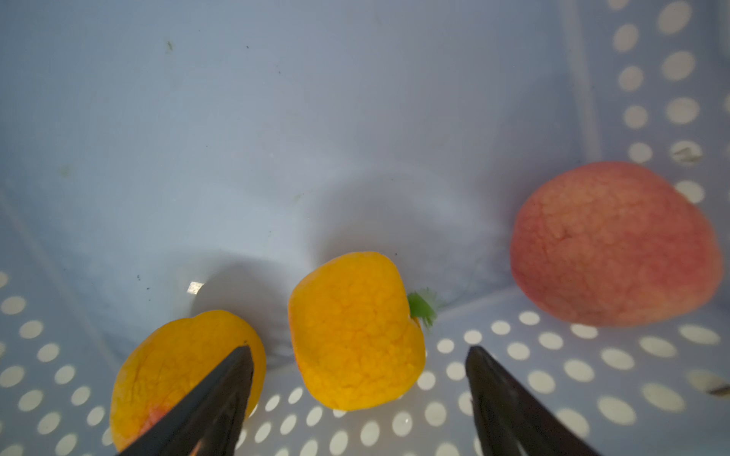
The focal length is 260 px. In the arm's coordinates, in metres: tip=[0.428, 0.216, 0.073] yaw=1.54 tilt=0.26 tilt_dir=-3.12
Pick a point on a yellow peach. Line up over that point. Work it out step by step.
Yellow peach: pixel (356, 328)
Going straight down, the gripper lands at: (358, 364)
Gap right in the picture ≈ -0.001 m
Gap up in the picture ≈ 0.011 m
Picture right, in the arm's axes = (cos(yaw), sin(yaw)) = (cos(1.54), sin(1.54)) = (0.031, 1.000)
Picture up, in the arm's axes = (-sin(yaw), cos(yaw)) = (-1.000, 0.031)
Move = gap right × picture right + gap up × picture up = -0.001 × (0.031, 1.000) + 0.011 × (-1.000, 0.031) = (-0.011, -0.001) m
New position = tip + move = (0.428, 0.216) + (-0.011, -0.001) = (0.417, 0.215) m
Length of the move = √((-0.011)² + (-0.001)²) = 0.011 m
Lined up before moving (within 0.02 m)? 0.011 < 0.02, so yes
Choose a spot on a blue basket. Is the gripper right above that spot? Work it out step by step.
Blue basket: pixel (276, 118)
Going straight down, the gripper lands at: (358, 364)
Gap right in the picture ≈ -0.042 m
Gap up in the picture ≈ 0.088 m
Picture right, in the arm's axes = (cos(yaw), sin(yaw)) = (cos(1.54), sin(1.54)) = (0.031, 1.000)
Picture up, in the arm's axes = (-sin(yaw), cos(yaw)) = (-1.000, 0.031)
Move = gap right × picture right + gap up × picture up = -0.042 × (0.031, 1.000) + 0.088 × (-1.000, 0.031) = (-0.089, -0.039) m
New position = tip + move = (0.428, 0.216) + (-0.089, -0.039) = (0.339, 0.177) m
Length of the move = √((-0.089)² + (-0.039)²) = 0.097 m
Lined up (within 0.02 m)? 0.097 ≥ 0.02, so no
